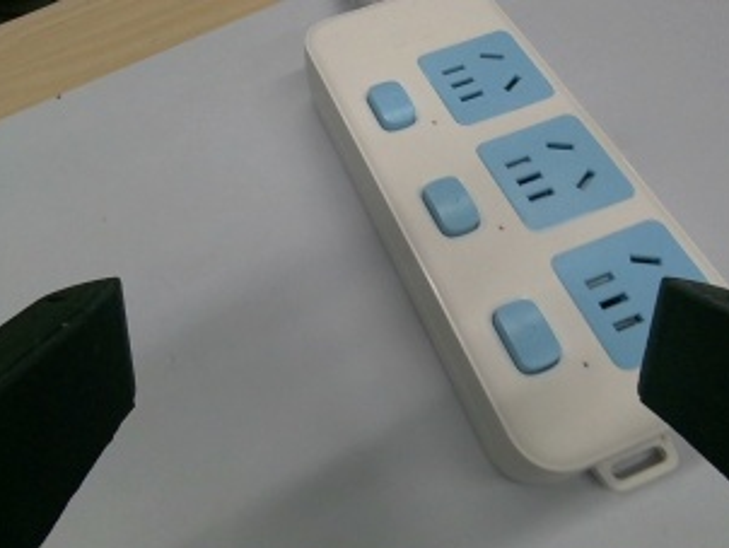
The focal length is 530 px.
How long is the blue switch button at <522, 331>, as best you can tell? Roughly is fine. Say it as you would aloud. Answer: Two centimetres.
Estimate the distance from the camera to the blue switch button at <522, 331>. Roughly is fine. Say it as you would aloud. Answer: Thirteen centimetres.
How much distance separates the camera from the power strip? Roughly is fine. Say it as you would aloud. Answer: Fourteen centimetres.
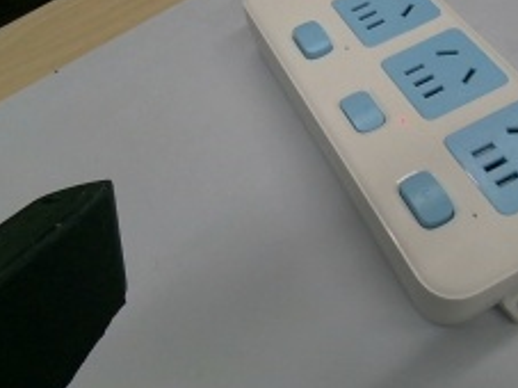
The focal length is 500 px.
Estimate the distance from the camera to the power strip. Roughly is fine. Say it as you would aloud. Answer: Fifteen centimetres.
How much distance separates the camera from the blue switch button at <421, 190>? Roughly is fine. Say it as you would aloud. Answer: Fifteen centimetres.
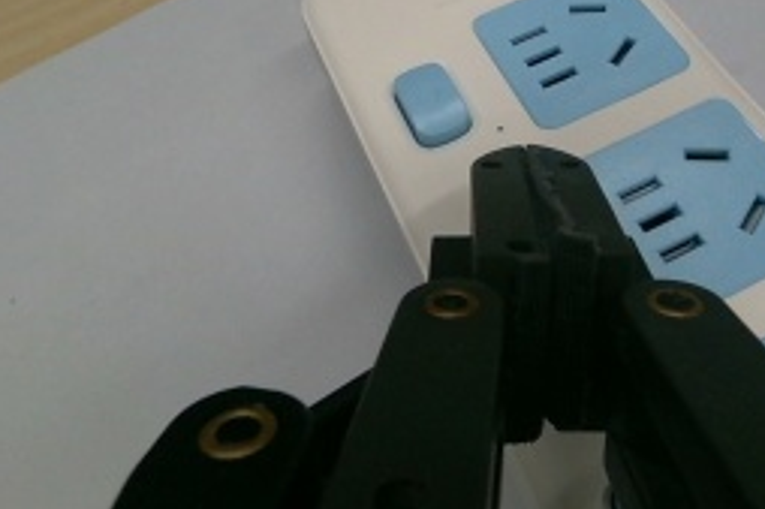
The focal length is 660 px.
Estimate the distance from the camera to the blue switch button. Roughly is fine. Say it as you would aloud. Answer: Thirteen centimetres.
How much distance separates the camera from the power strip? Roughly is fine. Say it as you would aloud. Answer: Fourteen centimetres.
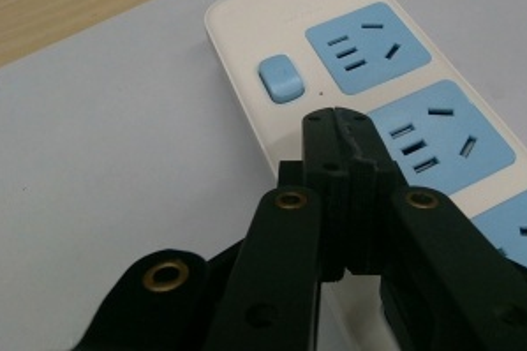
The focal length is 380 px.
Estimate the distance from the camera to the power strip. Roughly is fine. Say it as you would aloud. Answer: Fourteen centimetres.
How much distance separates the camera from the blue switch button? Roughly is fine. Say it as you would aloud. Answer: Thirteen centimetres.
